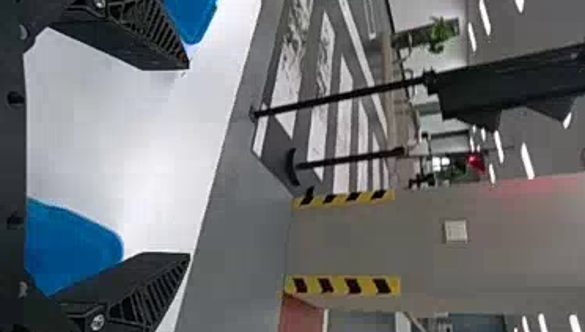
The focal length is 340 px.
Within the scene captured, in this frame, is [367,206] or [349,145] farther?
[349,145]

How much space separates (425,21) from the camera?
8.480 m

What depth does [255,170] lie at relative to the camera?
7.422 ft

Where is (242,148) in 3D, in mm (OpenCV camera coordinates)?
(-307, -109, 2163)

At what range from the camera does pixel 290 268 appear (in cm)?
243.6

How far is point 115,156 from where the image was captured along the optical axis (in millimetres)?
455

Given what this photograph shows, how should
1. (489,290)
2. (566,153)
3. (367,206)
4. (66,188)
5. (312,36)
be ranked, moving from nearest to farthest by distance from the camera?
(66,188)
(489,290)
(367,206)
(312,36)
(566,153)

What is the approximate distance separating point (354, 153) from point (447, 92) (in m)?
2.913

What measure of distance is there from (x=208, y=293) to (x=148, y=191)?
4.487 ft

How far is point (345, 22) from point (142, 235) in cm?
539.4

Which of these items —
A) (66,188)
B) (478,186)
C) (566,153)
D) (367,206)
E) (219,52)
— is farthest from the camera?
(566,153)

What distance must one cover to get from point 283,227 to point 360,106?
138.87 inches

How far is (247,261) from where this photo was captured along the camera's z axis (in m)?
2.042

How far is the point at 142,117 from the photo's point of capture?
0.501 metres

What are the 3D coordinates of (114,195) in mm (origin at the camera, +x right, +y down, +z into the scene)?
(-226, 38, 446)

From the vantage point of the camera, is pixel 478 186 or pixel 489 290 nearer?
pixel 489 290

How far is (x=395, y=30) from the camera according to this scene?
8.796m

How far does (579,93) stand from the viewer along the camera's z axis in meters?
1.602

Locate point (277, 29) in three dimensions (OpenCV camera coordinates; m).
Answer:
(-0.123, -1.157, 2.866)

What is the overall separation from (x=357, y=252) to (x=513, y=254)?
92.1 centimetres

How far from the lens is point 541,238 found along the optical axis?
1.861 m

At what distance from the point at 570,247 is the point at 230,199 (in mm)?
1897

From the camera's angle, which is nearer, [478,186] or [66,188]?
[66,188]
